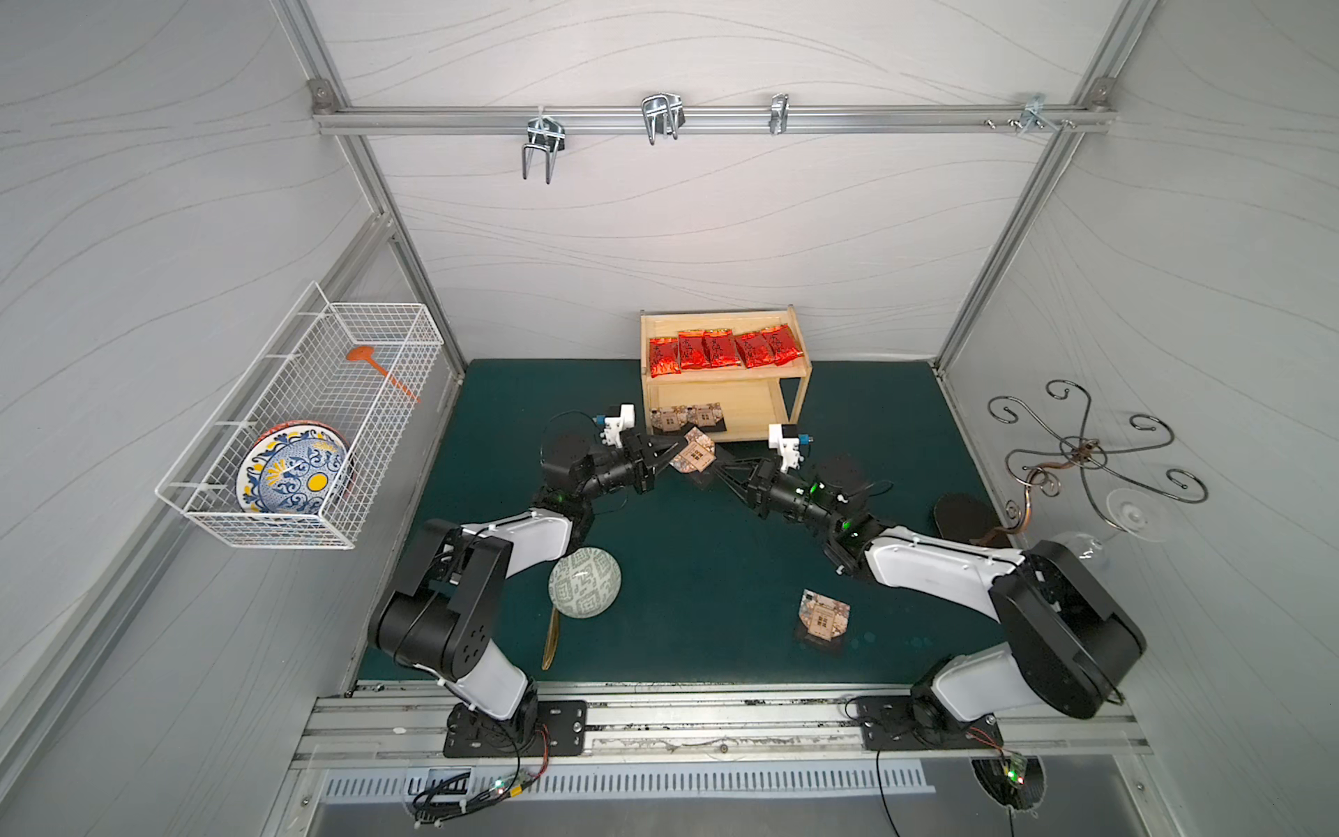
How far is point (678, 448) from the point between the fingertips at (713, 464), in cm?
6.1
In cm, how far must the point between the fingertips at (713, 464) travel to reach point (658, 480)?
8.8
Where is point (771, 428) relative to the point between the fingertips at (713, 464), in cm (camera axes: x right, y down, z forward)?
9.3, -5.6, 1.0
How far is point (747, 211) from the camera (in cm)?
98.1
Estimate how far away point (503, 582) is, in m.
0.496
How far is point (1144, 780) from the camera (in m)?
0.712
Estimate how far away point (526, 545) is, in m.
0.581
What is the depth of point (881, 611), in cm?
86.3
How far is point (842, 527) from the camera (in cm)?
66.8
